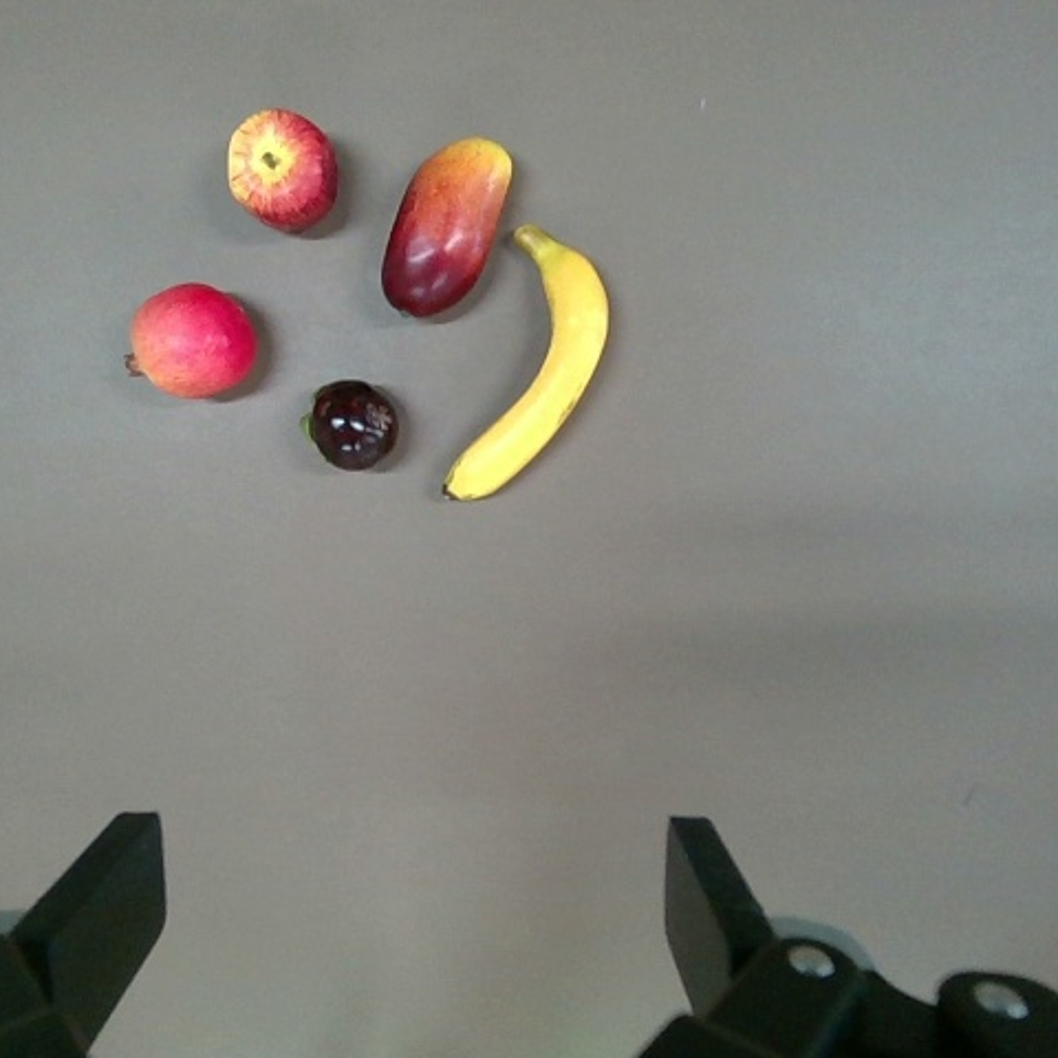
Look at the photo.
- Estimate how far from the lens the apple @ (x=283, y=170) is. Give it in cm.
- 53.2 cm from the camera.
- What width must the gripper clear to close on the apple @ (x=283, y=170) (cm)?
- I'd estimate 6.7 cm.
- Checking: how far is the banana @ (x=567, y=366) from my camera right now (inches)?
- Somewhere near 22.1 in.
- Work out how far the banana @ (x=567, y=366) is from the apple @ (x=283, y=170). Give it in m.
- Roughly 0.218 m.
